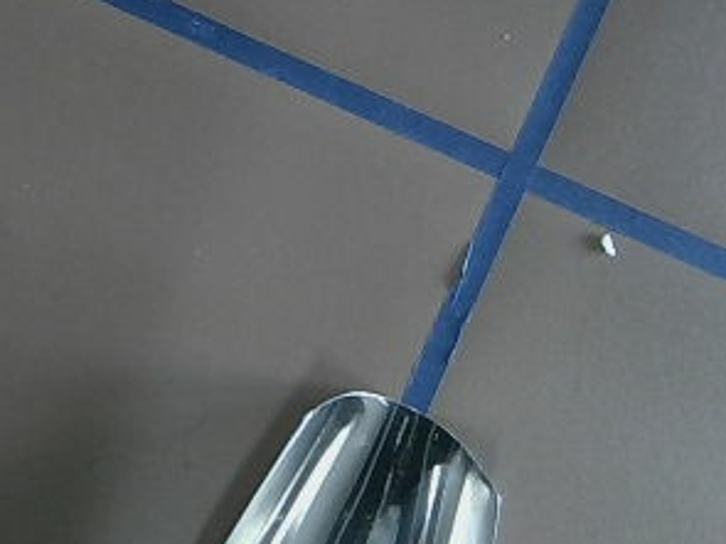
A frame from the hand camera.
20 cm — is the spot at pixel column 414, row 488 closer than that to the camera? (yes/no) Answer: no
Give the depth of the spot at pixel column 335, row 429 relative to the camera. [centimeters] No need to be exact. Tell me briefly. Answer: Approximately 39 cm.
Please tell me the depth of the spot at pixel column 584, row 173 as seen from the camera. [centimeters] No need to be exact. Tell me briefly. Answer: About 41 cm.
What is the depth value of the spot at pixel column 18, row 72? [centimeters] No need to be exact. Answer in a sentence. Answer: I'd estimate 38 cm.
What's the distance from my viewpoint to the spot at pixel column 281, row 508? [centimeters] No need to be exact. Answer in a sentence. Answer: It's about 38 cm away.
how far away is the spot at pixel column 335, row 429 from the spot at pixel column 271, row 294
[centimeters] No need to be exact. Answer in a sentence. Answer: I get 5 cm.
From the camera, how far is the spot at pixel column 62, row 6? [centimeters] No need to be exact. Answer in a sentence. Answer: The depth is 38 cm.
